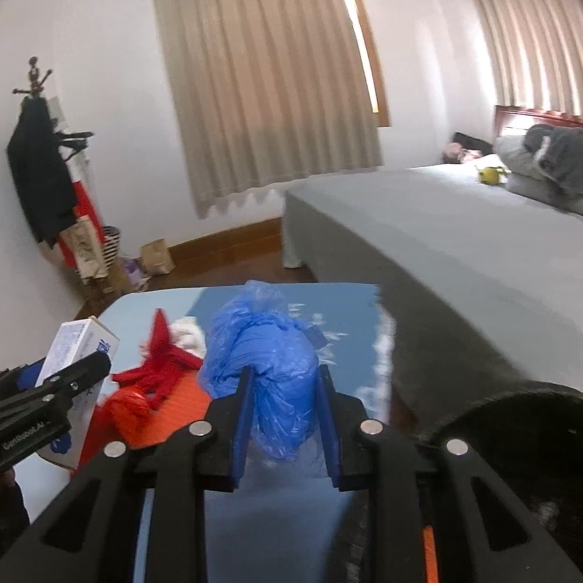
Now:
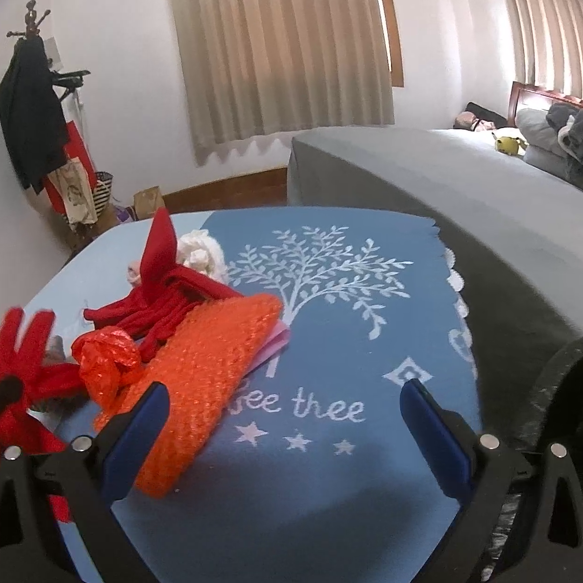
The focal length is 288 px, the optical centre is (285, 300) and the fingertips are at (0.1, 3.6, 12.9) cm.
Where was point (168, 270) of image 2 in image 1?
[167, 350]
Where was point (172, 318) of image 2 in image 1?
[171, 381]
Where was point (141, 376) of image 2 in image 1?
[151, 421]
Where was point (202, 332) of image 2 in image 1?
[191, 392]
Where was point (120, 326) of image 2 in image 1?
[137, 386]
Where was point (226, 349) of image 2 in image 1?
[203, 405]
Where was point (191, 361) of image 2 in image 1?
[184, 412]
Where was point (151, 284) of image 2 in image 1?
[156, 358]
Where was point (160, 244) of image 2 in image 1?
[159, 334]
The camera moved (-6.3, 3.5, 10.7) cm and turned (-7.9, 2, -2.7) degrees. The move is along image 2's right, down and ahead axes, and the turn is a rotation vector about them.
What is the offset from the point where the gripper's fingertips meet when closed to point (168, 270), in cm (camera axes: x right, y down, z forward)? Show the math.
Match in image 1: (167, 350)
Lens distortion: too large to triangulate
Estimated depth ≈ 23.2 cm
Right of the camera ≈ -10.0 cm
Down from the camera ≈ -2.6 cm
From the fingertips = (right, down, depth) − fingertips = (-10.0, -2.6, 23.2) − (0.1, 3.6, 12.9) = (-10.1, -6.2, 10.3) cm
Between the fingers? no
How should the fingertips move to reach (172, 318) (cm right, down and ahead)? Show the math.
Match in image 1: (171, 381)
Lens distortion: too large to triangulate
Estimated depth ≈ 22.9 cm
Right of the camera ≈ -9.5 cm
Down from the camera ≈ 1.5 cm
From the fingertips = (right, down, depth) − fingertips = (-9.5, 1.5, 22.9) − (0.1, 3.6, 12.9) = (-9.6, -2.1, 10.0) cm
Between the fingers? no
